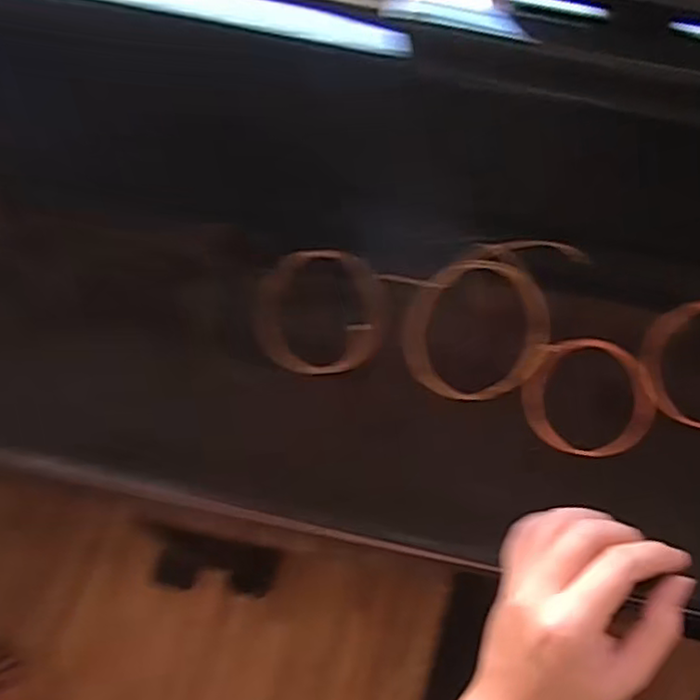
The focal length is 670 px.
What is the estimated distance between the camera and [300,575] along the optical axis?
1.082 m

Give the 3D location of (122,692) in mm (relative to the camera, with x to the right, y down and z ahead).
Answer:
(-344, 537, 1068)

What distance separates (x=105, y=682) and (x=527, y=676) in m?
0.990

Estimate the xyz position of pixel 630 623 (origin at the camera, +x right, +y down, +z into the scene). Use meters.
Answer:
(0.132, 0.129, 0.280)

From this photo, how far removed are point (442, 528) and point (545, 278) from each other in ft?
0.999

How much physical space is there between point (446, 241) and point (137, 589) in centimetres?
88.0

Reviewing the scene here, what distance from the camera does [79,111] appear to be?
1.740ft

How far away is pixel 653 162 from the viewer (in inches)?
14.58

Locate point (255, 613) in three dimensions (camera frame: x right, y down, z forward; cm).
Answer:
(-14.6, 42.8, 108.7)

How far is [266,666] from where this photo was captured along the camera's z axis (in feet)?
3.460

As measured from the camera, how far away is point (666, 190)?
37.1cm

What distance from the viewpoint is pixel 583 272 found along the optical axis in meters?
0.418

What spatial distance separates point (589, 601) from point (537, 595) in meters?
0.025

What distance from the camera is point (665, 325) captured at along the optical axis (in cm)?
35.3

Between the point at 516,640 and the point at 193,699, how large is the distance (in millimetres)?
930

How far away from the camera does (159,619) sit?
1.103 metres

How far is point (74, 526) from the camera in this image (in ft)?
3.813
